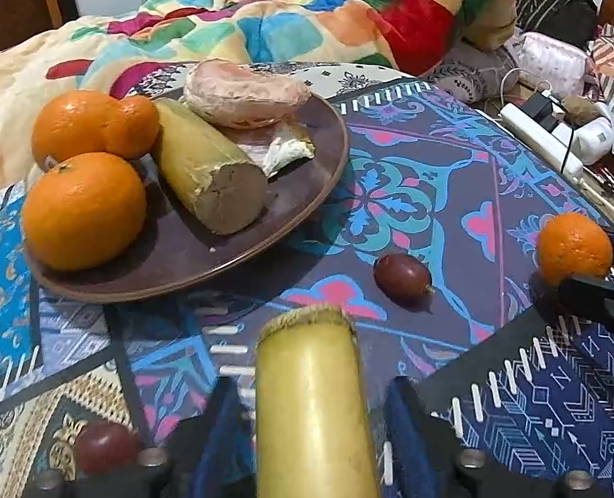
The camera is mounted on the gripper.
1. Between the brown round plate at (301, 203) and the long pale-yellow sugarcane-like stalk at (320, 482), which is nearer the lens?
the long pale-yellow sugarcane-like stalk
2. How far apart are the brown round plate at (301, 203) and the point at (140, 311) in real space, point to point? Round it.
about 9 cm
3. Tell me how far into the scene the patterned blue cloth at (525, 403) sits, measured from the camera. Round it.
about 12 cm
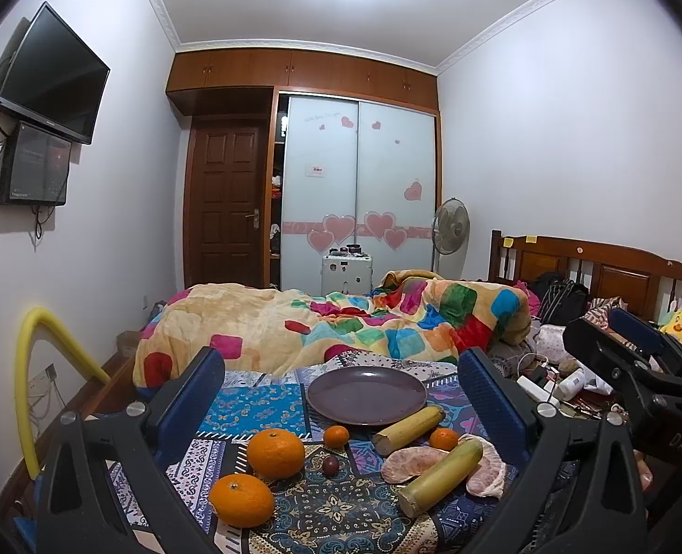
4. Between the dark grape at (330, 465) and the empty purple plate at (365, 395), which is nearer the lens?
the dark grape
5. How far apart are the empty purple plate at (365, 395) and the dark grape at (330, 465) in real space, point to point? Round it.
about 18 cm
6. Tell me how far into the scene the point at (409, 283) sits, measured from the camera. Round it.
about 122 cm
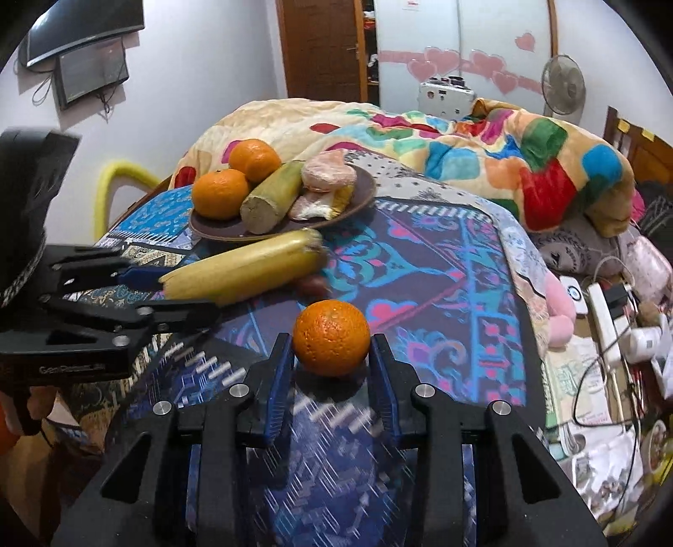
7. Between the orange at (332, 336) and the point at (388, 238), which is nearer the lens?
the orange at (332, 336)
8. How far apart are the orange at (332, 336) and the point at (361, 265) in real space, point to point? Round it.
about 9 cm
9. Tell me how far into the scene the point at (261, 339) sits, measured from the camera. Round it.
about 15 cm
